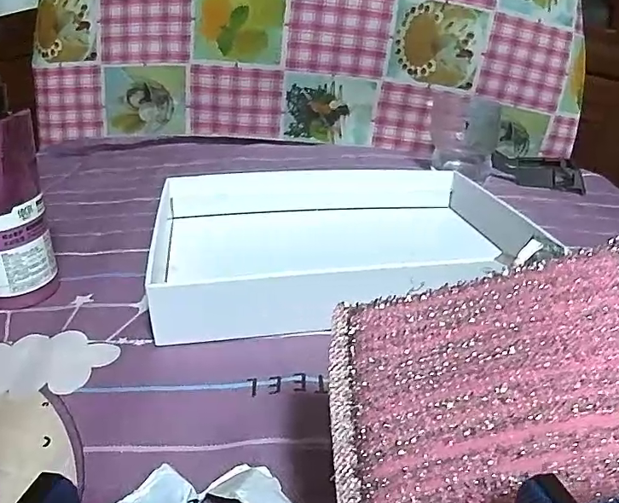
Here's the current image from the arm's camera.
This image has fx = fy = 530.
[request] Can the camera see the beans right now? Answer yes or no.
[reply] no
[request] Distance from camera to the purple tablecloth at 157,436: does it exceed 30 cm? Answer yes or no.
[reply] no
